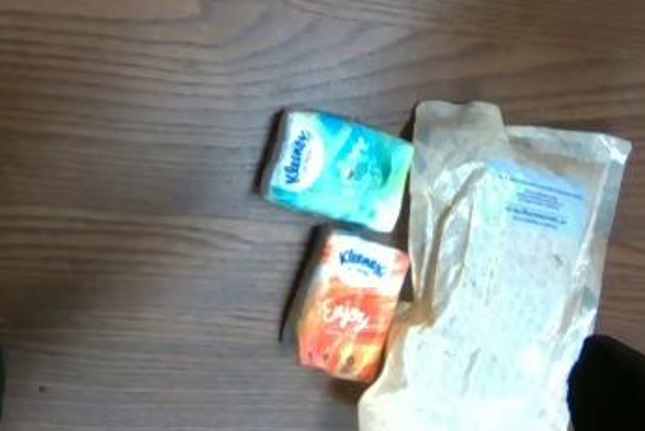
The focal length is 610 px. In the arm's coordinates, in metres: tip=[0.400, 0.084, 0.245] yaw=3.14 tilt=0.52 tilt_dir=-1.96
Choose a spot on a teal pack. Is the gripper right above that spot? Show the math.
Teal pack: at (342, 163)
Where the gripper would land: (187, 215)
Error right in the image ≈ 0.080 m
Error up in the image ≈ 0.029 m
Image right, in the arm's axes = (cos(yaw), sin(yaw)) = (cos(3.14), sin(3.14)) = (-1.000, 0.002)
Image up, in the arm's axes = (-sin(yaw), cos(yaw)) = (-0.002, -1.000)
Move = error right × image right + error up × image up = 0.080 × (-1.000, 0.002) + 0.029 × (-0.002, -1.000) = (-0.080, -0.029) m
Goal = tip + move = (0.400, 0.084) + (-0.080, -0.029) = (0.320, 0.055) m
Distance to move = √((-0.080)² + (-0.029)²) = 0.085 m
Lined up (within 0.02 m)? 0.085 ≥ 0.02, so no
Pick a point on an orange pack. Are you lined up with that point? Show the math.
Orange pack: at (342, 312)
Where the gripper would land: (187, 215)
Error right in the image ≈ 0.082 m
Error up in the image ≈ -0.052 m
Image right, in the arm's axes = (cos(yaw), sin(yaw)) = (cos(3.14), sin(3.14)) = (-1.000, 0.002)
Image up, in the arm's axes = (-sin(yaw), cos(yaw)) = (-0.002, -1.000)
Move = error right × image right + error up × image up = 0.082 × (-1.000, 0.002) + (-0.052) × (-0.002, -1.000) = (-0.082, 0.052) m
Goal = tip + move = (0.400, 0.084) + (-0.082, 0.052) = (0.318, 0.136) m
Distance to move = √((-0.082)² + 0.052²) = 0.097 m
Lined up (within 0.02 m)? 0.097 ≥ 0.02, so no
